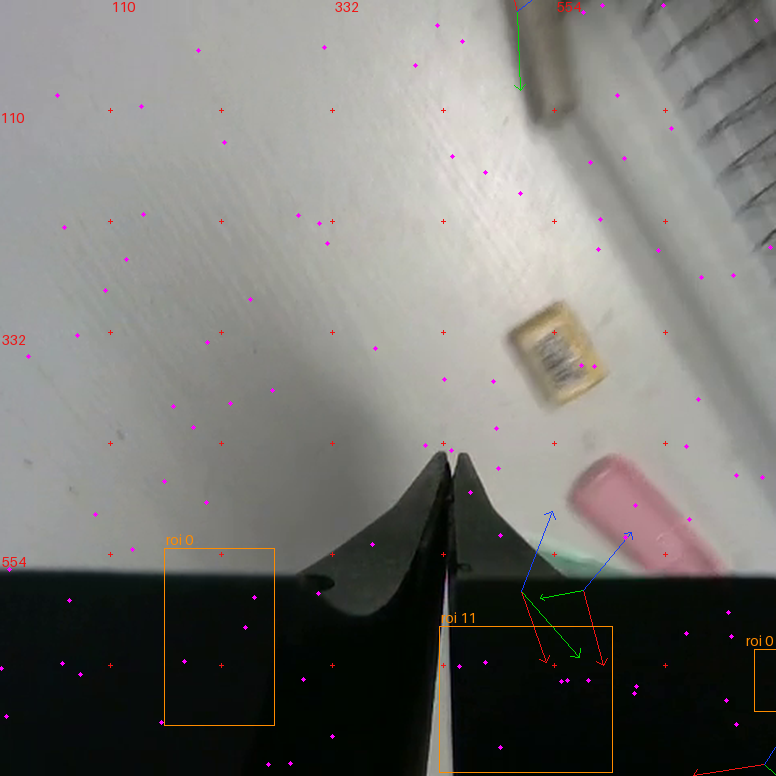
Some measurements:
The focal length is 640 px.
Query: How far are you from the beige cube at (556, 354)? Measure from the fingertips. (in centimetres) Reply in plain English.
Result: Looks like 9.7 cm.
